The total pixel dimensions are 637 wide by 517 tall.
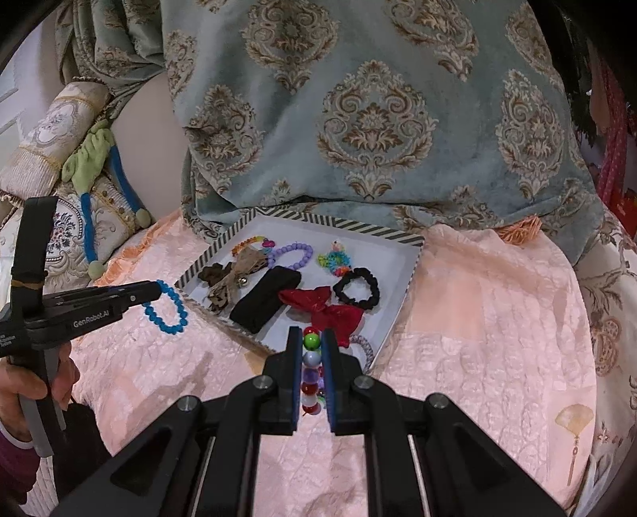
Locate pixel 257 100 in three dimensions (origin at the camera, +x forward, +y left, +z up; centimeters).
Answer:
(38.7, 10.0, 33.9)

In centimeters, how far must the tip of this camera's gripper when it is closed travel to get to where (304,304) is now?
16.4

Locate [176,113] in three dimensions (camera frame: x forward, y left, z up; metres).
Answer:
(0.387, 0.285, 0.343)

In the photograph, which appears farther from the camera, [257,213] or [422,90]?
[257,213]

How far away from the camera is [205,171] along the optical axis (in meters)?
0.457

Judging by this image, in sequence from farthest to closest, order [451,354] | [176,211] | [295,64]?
[176,211], [295,64], [451,354]

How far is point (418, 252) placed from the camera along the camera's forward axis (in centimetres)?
32.0

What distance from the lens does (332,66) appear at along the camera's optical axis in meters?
0.332

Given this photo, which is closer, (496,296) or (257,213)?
(496,296)

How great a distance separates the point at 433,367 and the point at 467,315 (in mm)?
86

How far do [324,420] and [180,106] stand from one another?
594mm

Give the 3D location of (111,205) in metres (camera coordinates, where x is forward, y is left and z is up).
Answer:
(0.672, 0.741, 0.251)

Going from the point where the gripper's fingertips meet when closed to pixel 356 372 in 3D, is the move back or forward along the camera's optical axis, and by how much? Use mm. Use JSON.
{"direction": "back", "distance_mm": 43}

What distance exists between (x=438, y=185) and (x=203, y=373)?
45.0cm

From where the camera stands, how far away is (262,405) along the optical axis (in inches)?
2.80

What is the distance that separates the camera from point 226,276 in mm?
348

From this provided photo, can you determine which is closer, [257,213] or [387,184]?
[387,184]

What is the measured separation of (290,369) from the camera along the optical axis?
8.7cm

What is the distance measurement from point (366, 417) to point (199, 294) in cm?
37.9

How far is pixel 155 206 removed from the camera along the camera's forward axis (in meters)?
0.754

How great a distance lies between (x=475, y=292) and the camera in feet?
0.888

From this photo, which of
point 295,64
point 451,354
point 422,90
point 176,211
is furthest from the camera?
point 176,211

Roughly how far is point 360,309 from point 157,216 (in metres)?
0.858

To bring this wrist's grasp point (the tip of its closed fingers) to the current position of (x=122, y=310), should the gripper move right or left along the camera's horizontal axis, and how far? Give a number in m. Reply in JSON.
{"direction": "left", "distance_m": 0.147}

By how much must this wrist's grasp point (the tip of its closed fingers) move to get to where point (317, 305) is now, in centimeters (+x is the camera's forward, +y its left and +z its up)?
(16.3, -1.0, -0.4)

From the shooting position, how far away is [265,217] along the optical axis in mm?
474

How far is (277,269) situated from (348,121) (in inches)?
11.08
